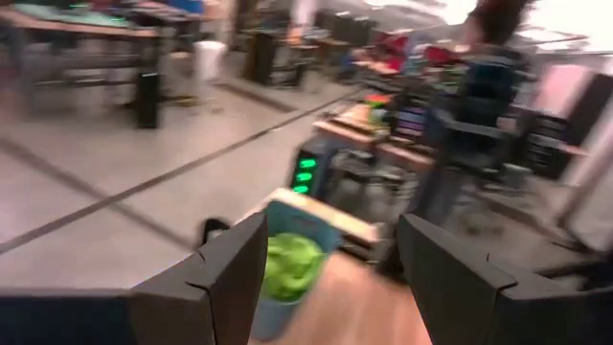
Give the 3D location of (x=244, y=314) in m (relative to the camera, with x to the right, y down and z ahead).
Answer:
(-0.016, 0.036, 0.080)

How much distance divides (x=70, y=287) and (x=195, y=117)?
8.986 ft

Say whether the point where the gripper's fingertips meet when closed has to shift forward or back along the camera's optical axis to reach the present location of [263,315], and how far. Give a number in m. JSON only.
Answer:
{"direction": "forward", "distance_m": 0.388}

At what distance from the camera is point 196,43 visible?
5098 millimetres

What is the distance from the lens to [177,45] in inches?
194.78

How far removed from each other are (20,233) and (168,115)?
2.263m

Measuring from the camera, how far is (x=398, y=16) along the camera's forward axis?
4880mm

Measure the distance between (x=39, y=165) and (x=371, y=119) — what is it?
2366mm

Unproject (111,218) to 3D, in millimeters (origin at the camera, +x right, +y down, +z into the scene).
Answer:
(-1226, 266, 1916)

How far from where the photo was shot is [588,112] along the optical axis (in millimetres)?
3875

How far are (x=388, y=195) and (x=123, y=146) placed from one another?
96.82 inches

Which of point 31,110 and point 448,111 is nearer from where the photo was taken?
point 448,111

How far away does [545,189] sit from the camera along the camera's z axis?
4266mm

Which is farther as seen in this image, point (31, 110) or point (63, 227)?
point (31, 110)

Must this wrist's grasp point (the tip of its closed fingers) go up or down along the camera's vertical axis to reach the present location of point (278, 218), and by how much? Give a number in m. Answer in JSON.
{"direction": "down", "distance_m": 0.084}

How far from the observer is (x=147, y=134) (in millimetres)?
3081

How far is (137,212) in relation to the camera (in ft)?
6.660

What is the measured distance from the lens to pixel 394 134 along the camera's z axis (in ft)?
6.297

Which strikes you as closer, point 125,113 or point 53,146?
point 53,146

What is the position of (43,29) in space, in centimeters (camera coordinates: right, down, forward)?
(-221.9, -122.2, 257.2)

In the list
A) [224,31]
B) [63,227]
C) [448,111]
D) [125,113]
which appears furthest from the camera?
[224,31]

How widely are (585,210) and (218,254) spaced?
13.709ft

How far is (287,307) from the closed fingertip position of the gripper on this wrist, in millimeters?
417

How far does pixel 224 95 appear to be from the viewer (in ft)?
16.339

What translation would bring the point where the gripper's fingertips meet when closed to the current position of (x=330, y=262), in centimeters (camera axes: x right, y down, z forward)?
(4.6, 19.7, 66.4)

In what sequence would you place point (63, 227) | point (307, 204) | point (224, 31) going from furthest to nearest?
point (224, 31) > point (63, 227) > point (307, 204)

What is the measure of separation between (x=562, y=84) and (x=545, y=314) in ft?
17.966
